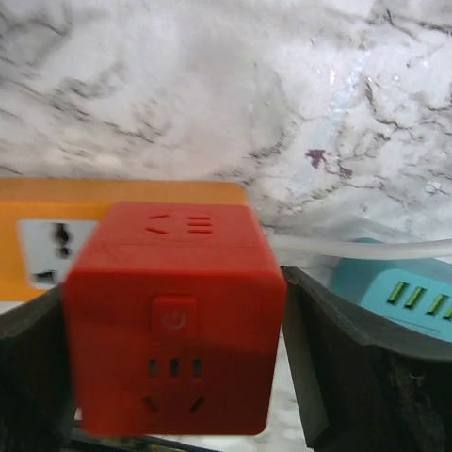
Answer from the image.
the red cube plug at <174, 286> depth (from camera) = 9.5 cm
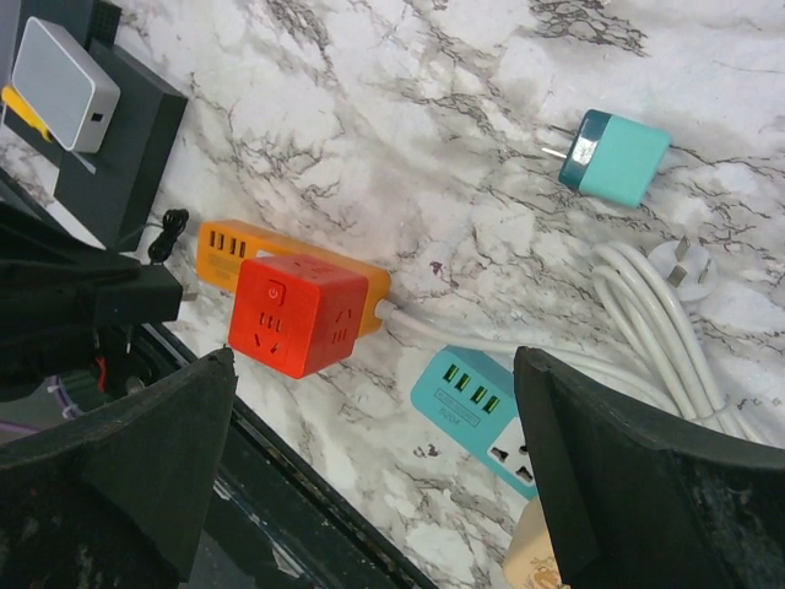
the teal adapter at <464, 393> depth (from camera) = 30.5 cm
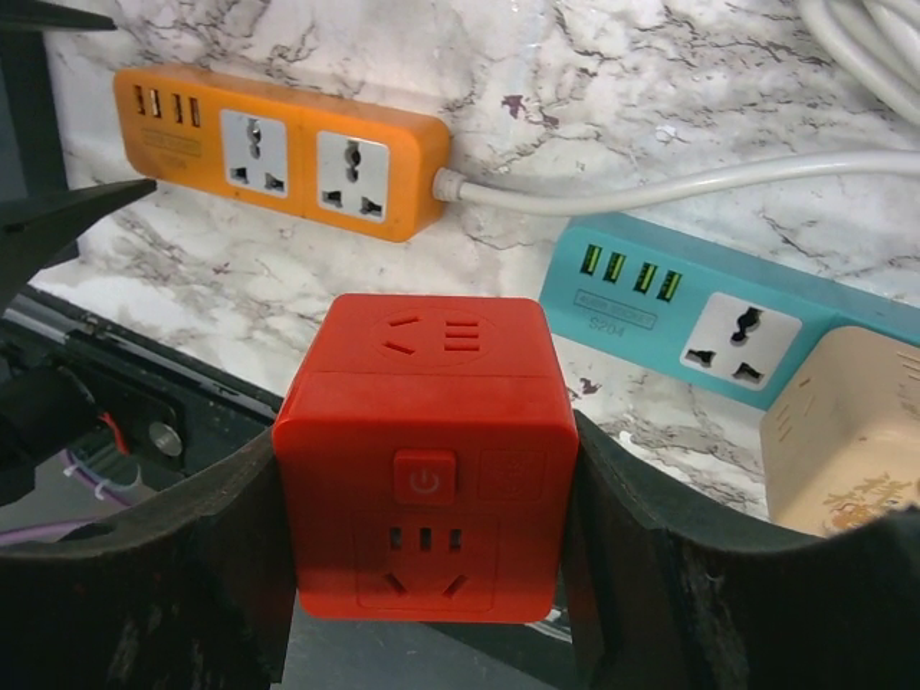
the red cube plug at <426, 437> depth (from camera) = 10.6 cm
